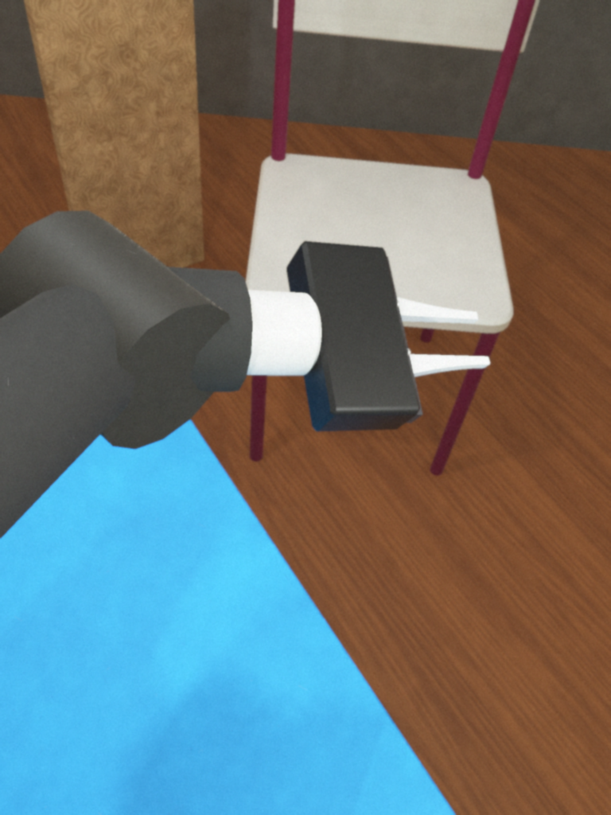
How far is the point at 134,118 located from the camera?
1.497 metres

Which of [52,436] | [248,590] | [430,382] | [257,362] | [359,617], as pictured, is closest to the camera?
[52,436]

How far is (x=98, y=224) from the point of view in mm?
400

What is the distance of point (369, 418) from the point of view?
435mm

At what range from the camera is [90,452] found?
2.383ft

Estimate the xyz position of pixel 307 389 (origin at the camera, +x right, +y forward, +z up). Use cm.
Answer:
(0.1, 45.1, 1.1)

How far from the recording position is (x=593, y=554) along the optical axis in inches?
57.35

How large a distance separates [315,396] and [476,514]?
1129 millimetres

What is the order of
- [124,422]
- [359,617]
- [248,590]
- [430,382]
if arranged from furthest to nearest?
1. [430,382]
2. [359,617]
3. [248,590]
4. [124,422]

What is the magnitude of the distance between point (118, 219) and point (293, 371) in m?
1.344

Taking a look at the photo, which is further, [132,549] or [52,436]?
[132,549]

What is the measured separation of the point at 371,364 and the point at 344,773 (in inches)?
13.05

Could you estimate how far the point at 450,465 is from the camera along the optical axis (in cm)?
156.2

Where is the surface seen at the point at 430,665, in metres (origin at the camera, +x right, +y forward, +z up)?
(0.220, 1.296, -0.454)

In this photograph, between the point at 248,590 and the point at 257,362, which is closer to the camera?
the point at 257,362

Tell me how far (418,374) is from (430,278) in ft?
2.604

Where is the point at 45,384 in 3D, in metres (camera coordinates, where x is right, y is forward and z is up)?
(-0.106, 0.300, 0.010)

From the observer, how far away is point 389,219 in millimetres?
1320

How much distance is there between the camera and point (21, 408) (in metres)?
0.285

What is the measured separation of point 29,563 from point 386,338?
0.397 meters

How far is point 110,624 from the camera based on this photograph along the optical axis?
2.043 ft

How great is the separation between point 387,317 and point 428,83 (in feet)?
6.568
